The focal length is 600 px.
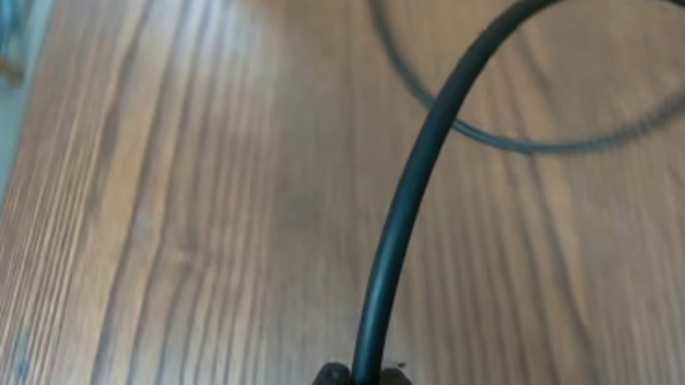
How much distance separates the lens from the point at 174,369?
24.0 centimetres

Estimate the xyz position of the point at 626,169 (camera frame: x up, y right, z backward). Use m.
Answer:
(0.009, 0.108, -0.223)

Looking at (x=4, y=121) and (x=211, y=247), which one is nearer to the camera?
(x=211, y=247)

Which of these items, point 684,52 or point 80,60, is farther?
point 80,60

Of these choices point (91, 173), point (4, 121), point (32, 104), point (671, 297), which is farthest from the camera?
point (4, 121)

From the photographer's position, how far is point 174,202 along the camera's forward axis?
27.1 cm

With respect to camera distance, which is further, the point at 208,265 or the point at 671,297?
the point at 208,265

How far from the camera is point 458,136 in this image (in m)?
0.247

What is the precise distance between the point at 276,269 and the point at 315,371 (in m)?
0.044

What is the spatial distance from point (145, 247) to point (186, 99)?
7.5cm

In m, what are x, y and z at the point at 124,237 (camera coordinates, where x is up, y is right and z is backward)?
(-0.020, -0.096, -0.271)

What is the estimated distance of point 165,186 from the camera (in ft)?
0.908

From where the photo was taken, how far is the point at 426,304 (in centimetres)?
22.3

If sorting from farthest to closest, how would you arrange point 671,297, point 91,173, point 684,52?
point 91,173 → point 684,52 → point 671,297

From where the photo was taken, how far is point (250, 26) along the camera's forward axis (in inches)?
11.89

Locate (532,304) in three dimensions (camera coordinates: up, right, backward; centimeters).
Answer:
(-4.0, 6.8, -21.2)

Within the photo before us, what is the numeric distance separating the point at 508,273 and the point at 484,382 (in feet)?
0.131

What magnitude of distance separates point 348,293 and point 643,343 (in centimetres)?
10.5

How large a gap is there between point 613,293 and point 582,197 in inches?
1.49

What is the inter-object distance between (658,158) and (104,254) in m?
0.233

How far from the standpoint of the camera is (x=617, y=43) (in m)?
0.244

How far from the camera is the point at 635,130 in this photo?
0.746ft

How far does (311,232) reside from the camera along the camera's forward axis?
247 millimetres
